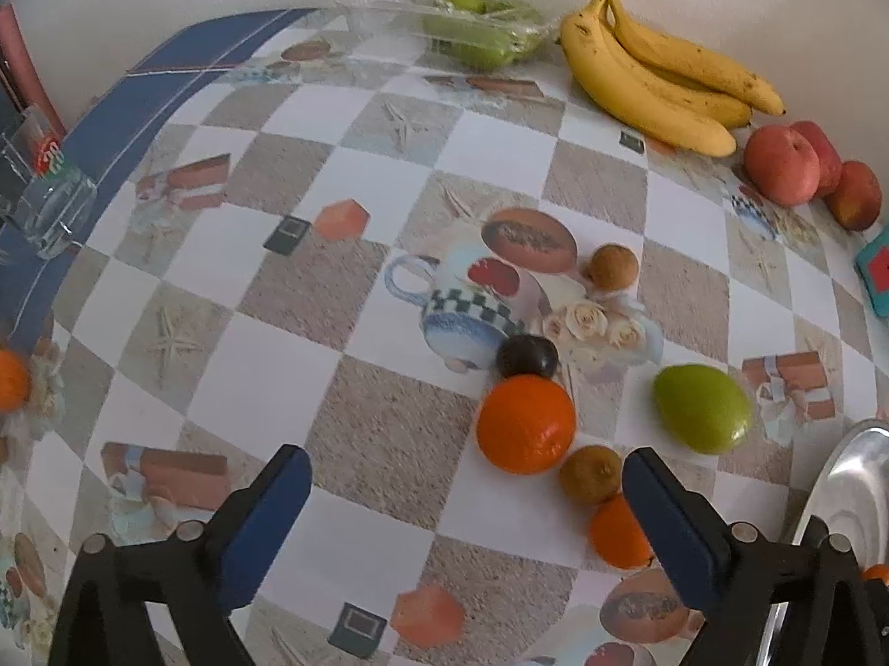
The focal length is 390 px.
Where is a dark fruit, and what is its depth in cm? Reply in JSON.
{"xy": [521, 354], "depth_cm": 16.1}
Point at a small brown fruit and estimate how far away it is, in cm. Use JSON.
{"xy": [589, 477], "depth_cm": 14.3}
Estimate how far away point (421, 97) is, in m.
0.25
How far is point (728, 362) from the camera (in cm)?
18.9
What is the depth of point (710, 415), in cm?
14.5
